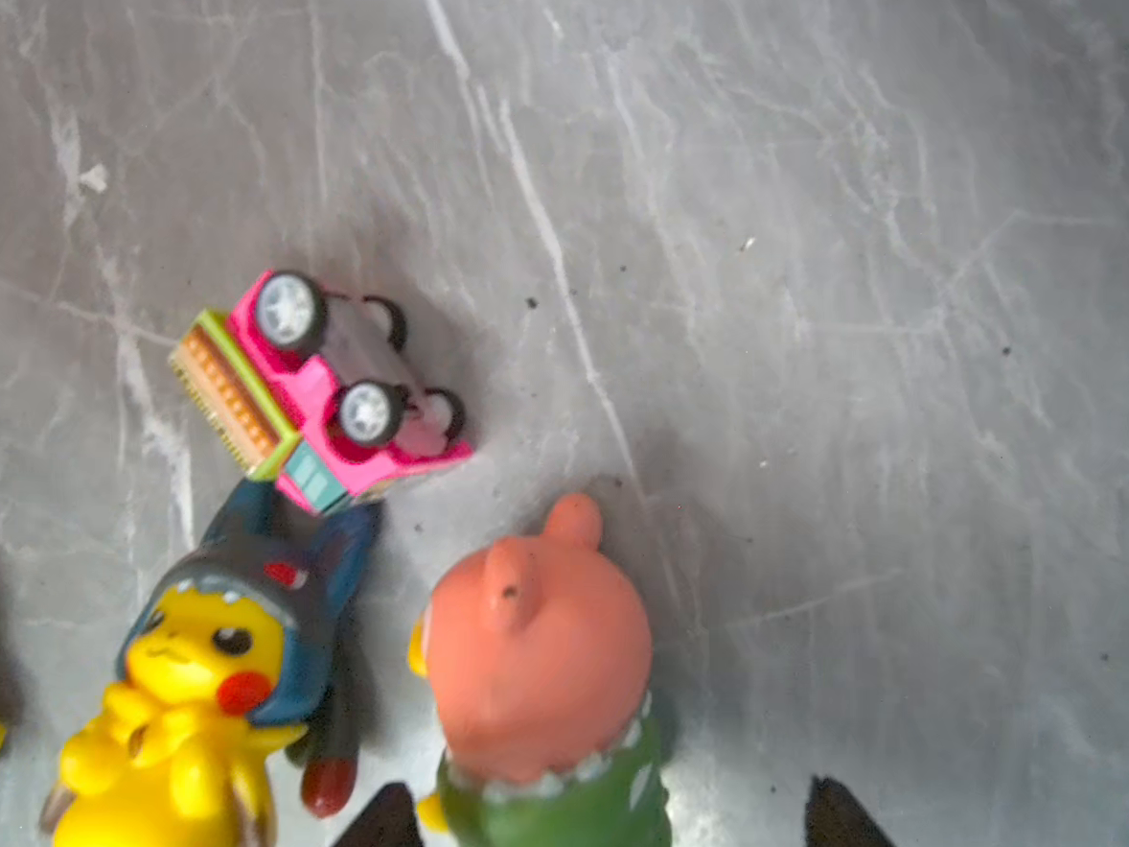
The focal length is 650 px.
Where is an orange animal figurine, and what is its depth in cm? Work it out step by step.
Location: (532, 635)
Edges: (445, 741), (651, 720)
Apparent size = sqrt((651 - 445)^2 + (741 - 720)^2) = 207 px
Real size ≈ 3.4 cm
Distance from the camera = focal length * real size / apparent size = 650 * 3.4 / 207 = 10.7 cm
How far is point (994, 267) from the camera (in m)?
0.121
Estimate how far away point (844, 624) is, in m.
0.127
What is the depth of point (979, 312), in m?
0.121
